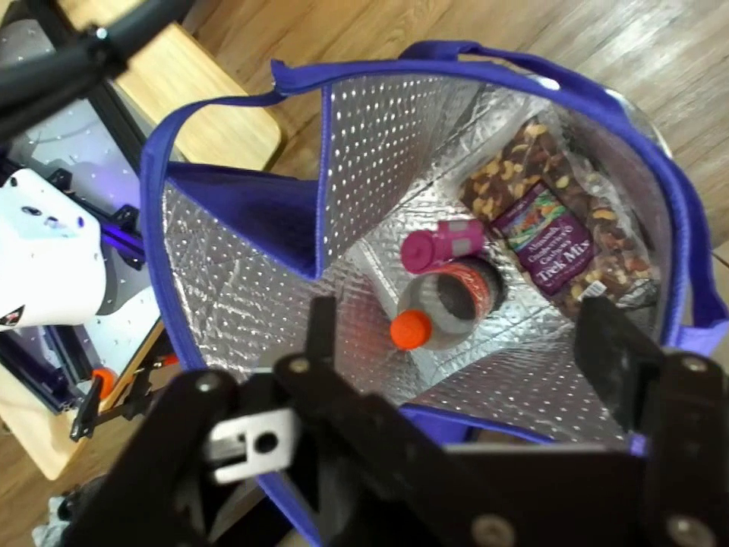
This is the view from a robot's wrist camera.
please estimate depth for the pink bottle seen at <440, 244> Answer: ~0.585 m
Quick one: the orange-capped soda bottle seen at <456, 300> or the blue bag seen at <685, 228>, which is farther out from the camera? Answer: the orange-capped soda bottle
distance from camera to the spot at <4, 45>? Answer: ~0.750 m
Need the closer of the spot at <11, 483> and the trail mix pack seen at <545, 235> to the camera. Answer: the trail mix pack seen at <545, 235>
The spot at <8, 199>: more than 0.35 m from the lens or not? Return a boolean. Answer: true
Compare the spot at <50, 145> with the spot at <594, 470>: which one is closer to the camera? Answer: the spot at <594, 470>
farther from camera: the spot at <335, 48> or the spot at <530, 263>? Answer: the spot at <335, 48>
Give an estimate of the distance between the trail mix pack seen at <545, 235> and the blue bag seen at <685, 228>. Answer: ~0.330 m
